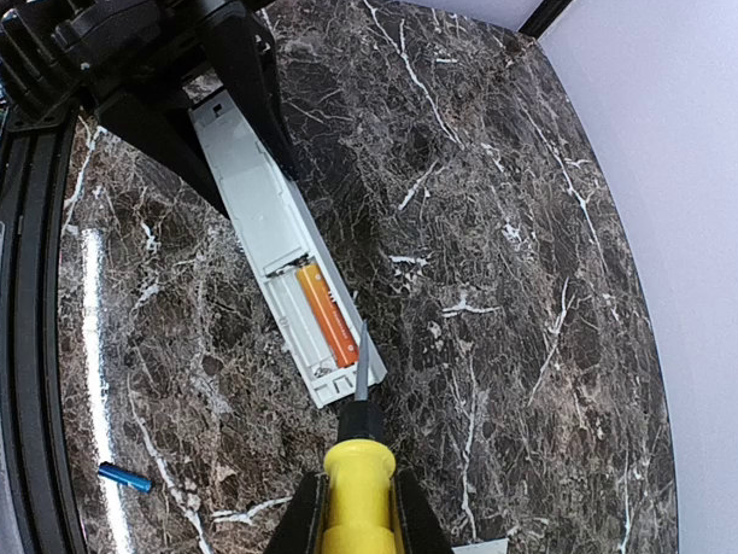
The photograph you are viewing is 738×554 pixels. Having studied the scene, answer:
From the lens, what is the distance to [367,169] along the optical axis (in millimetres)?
410

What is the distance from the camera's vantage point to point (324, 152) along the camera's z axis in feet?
1.307

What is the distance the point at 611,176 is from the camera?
0.578 meters

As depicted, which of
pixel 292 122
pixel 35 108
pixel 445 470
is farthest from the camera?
pixel 292 122

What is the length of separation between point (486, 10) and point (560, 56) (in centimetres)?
15.9

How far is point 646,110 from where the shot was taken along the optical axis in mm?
502

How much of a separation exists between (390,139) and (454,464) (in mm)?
336

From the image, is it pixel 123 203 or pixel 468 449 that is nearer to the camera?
pixel 123 203

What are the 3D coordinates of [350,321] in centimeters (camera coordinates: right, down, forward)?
(-0.7, 1.7, 16.1)

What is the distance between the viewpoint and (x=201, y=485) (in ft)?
0.886

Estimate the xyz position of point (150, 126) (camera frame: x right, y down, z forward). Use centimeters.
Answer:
(-8.8, -6.1, 14.3)

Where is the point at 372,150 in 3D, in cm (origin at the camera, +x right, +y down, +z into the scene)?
(0.4, -13.3, 42.0)

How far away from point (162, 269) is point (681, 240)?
64.6 centimetres

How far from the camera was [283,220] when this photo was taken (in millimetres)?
164

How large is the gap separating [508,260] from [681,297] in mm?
308

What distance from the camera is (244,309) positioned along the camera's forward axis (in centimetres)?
32.5

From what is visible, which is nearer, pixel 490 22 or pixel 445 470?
pixel 445 470

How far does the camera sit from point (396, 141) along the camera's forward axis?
1.426 ft

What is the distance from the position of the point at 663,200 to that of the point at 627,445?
0.351 meters

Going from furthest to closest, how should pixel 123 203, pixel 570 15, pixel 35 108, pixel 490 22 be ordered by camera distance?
pixel 490 22, pixel 570 15, pixel 123 203, pixel 35 108

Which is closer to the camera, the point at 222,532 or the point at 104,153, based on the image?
the point at 222,532

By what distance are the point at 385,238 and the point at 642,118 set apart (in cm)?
47.4

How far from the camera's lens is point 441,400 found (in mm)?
361
